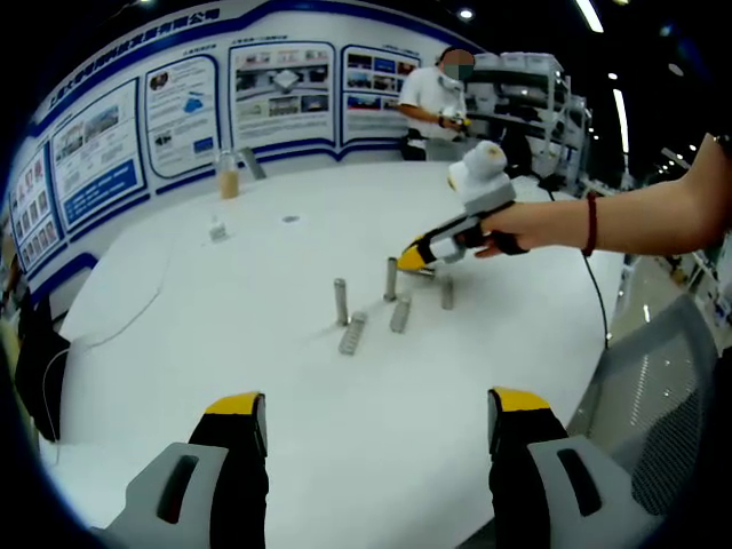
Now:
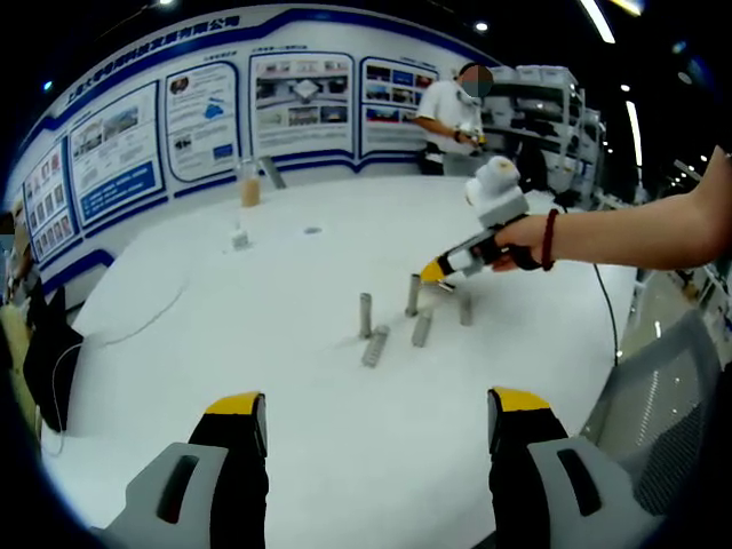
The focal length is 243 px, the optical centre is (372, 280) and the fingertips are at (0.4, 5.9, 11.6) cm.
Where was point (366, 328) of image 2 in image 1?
[343, 316]
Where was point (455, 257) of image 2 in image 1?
[438, 245]
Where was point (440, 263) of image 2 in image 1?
[421, 250]
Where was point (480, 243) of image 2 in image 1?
[465, 230]
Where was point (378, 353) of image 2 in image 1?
[356, 341]
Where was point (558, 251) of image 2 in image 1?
[547, 238]
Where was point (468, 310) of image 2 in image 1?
[450, 294]
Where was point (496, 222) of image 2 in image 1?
[483, 209]
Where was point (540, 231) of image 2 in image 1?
[529, 219]
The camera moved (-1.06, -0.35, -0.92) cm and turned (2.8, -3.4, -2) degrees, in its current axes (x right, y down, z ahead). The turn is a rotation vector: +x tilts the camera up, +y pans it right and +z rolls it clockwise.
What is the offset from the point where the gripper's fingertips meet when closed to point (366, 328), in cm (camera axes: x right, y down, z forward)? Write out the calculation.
Match in image 1: (343, 316)
Lens distortion: small
Without the rotation = (343, 316) rotated by (-2.8, 3.4, 2) degrees = (356, 327)
Shift in x = 356 - 366 = -10 px
Pixels from centre = 356 - 372 = -16 px
Depth = (focal length × move right - pixels from centre × move ahead) / shift = (243 × (-1.06) - (-16) × (-0.92)) / (-10) = (-257.58 - 14.72) / (-10) = -272.3 / (-10) = 27.2 cm
Right of the camera = (x - centre x) × depth / focal length = (366 - 372) × 27.2 / 243 = -0.7 cm
Down from the camera = (y - centre y) × depth / focal length = (328 - 280) × 27.2 / 243 = 5.4 cm
From the fingertips = (right, down, depth) - fingertips = (-0.7, 5.4, 27.2) - (0.4, 5.9, 11.6) = (-1.1, -0.5, 15.6) cm
Between the fingers? no
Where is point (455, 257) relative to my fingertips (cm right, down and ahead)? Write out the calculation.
Match in image 1: (438, 245)
Lens distortion: small
Without the rotation = (438, 245) rotated by (-2.8, 3.4, 2) degrees = (454, 259)
Shift in y = 259 - 257 = 2 px, too small to triangulate
Estimated depth ≈ 28.6 cm
Right of the camera ≈ 10.3 cm
Down from the camera ≈ -2.8 cm
From the fingertips = (right, down, depth) - fingertips = (10.3, -2.8, 28.6) - (0.4, 5.9, 11.6) = (9.9, -8.7, 17.0) cm
Between the fingers? no
